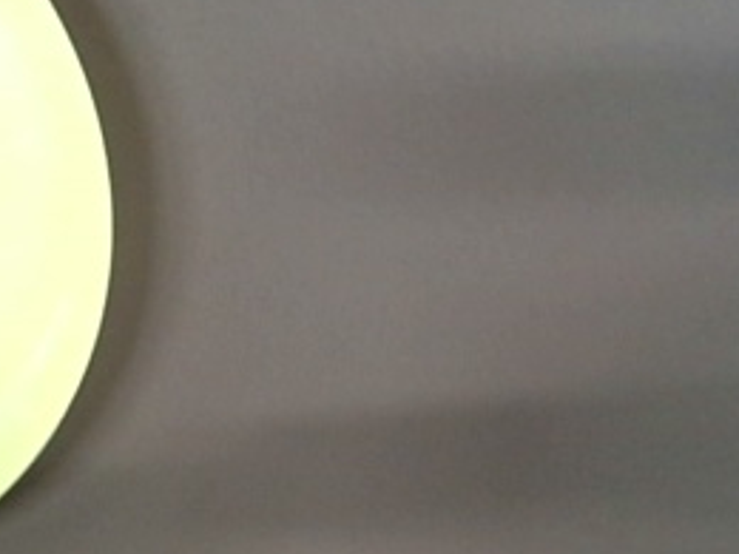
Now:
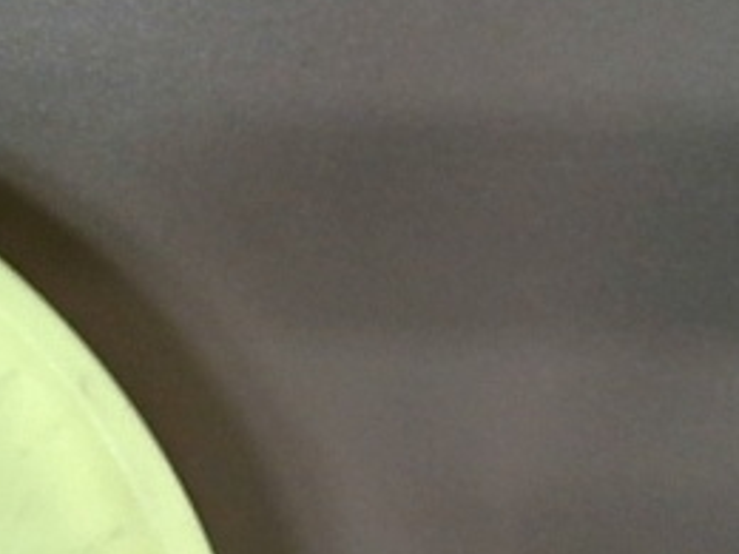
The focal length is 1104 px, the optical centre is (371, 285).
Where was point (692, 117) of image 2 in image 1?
out of view
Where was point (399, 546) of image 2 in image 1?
[179, 44]
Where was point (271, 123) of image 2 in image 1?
out of view
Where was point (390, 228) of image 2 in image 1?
out of view
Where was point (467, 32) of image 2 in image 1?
out of view
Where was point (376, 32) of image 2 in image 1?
out of view
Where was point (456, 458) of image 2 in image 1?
out of view
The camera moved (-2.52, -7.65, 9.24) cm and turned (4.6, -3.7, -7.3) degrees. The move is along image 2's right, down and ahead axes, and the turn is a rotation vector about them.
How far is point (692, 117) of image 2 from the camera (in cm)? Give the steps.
Match in image 1: out of view, so can't triangulate
Depth by eye ≈ 14.9 cm
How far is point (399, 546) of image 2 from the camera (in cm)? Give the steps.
Match in image 1: (179, 44)
Lens distortion: small
With the camera's turn undone = (179, 44) rotated by (-4.6, 3.7, 7.3) degrees = (280, 120)
Shift in y = 120 − 546 = -426 px
Pixels from centre = 120 − 285 = -165 px
Depth = (focal length × move down − pixels from centre × move ahead) / shift = (1104 × (-7.65) − (-165) × 9.24) / (-426) = (-8445.6 − (-1524.6)) / (-426) = -6921 / (-426) = 16.2 cm
